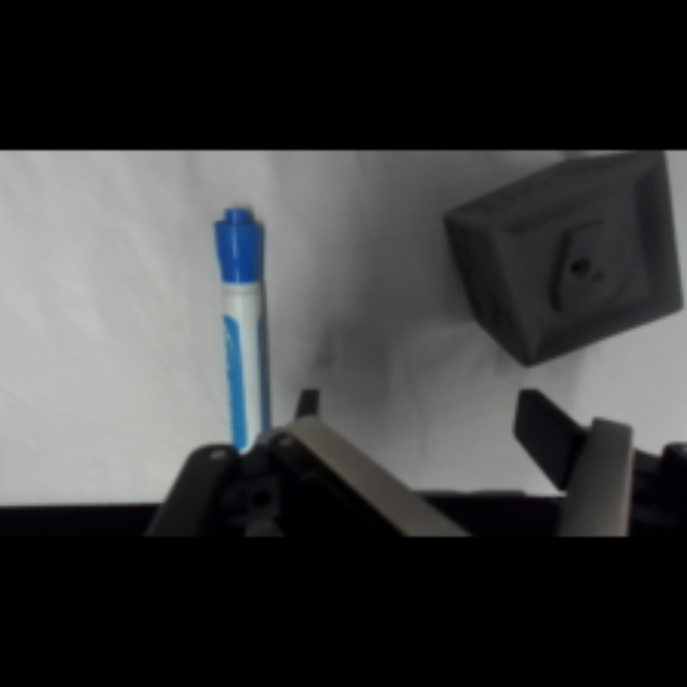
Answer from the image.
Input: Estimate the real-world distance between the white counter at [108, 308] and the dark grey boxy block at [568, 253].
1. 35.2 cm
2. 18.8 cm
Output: 2. 18.8 cm
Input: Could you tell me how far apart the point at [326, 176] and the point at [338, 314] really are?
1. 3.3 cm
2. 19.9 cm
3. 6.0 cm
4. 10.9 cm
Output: 3. 6.0 cm
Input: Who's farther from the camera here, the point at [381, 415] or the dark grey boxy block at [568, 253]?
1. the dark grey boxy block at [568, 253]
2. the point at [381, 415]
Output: 2. the point at [381, 415]
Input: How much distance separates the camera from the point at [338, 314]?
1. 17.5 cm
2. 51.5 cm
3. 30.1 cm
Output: 1. 17.5 cm
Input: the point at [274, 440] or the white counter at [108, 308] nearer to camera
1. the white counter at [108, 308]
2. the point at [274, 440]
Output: 2. the point at [274, 440]
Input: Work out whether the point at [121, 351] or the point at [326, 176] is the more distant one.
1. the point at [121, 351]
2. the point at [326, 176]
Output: 1. the point at [121, 351]
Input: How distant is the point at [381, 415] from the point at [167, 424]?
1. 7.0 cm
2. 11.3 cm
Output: 2. 11.3 cm
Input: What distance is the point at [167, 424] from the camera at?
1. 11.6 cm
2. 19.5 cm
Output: 2. 19.5 cm
